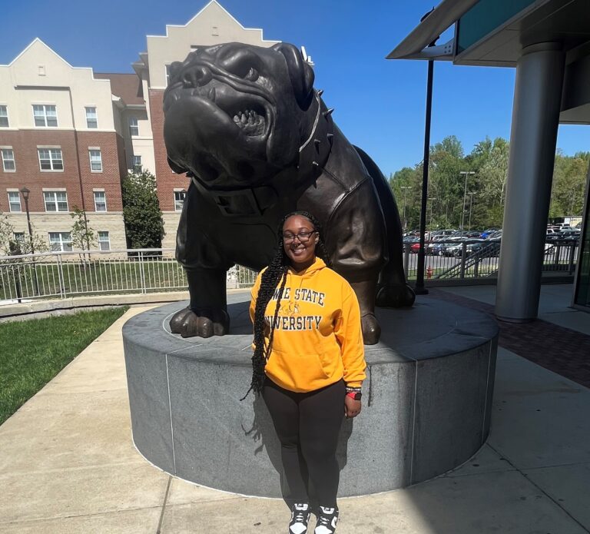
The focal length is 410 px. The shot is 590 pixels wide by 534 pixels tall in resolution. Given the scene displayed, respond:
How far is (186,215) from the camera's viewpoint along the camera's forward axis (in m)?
2.92

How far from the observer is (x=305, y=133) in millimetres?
2291

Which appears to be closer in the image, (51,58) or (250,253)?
(250,253)

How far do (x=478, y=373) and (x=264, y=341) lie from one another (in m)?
1.64

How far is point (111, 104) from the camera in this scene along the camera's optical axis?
25812mm

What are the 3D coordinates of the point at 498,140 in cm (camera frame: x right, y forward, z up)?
(3115, 6306, 1924)

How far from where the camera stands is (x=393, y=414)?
100 inches

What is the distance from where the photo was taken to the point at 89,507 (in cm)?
253

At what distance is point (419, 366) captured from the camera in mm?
2543

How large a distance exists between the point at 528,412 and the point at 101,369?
4812mm

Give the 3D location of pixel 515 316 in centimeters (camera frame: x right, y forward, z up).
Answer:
(389, 727, -87)

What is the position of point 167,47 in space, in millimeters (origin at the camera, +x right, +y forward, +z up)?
(-7608, 24562, 13069)

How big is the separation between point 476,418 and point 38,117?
98.9 ft

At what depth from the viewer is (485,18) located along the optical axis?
6523mm

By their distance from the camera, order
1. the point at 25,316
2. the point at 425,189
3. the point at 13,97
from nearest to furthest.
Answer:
the point at 25,316 → the point at 425,189 → the point at 13,97

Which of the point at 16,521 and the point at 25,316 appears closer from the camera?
the point at 16,521

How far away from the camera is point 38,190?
25.7m

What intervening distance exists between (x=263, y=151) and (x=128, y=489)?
7.64ft

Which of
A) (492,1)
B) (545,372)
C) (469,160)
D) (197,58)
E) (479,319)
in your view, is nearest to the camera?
(197,58)

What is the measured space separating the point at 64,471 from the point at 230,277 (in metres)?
7.14

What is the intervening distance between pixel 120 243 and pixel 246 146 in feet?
89.5

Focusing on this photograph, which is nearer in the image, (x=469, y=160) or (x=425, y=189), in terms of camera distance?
(x=425, y=189)

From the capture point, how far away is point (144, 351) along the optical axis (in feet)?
9.22
